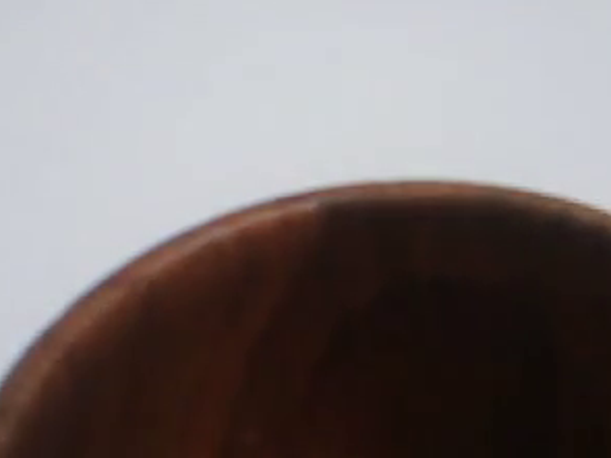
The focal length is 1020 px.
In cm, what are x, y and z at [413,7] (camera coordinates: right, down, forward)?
(3.3, -6.8, 31.1)

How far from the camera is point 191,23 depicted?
1.011ft

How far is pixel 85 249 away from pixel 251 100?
0.217 feet

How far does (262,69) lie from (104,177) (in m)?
0.06

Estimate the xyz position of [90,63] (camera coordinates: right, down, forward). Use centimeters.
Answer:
(-6.0, -4.7, 29.4)

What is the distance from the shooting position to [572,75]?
0.925 feet

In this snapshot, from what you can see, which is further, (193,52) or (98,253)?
(193,52)

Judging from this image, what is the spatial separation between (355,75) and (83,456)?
0.20m

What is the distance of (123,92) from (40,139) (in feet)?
0.09

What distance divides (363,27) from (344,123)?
0.05 metres

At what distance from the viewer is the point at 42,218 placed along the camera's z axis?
0.25 meters

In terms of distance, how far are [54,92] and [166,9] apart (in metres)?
0.05

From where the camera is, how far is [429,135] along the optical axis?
0.26 meters

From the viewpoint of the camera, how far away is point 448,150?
0.26 metres

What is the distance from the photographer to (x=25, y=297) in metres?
0.23

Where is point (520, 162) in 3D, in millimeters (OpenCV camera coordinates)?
(55, -17, 255)

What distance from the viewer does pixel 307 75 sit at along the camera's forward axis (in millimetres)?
286

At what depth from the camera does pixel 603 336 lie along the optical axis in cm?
10.7

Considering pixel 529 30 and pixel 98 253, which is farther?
pixel 529 30

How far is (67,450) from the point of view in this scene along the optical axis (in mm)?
94
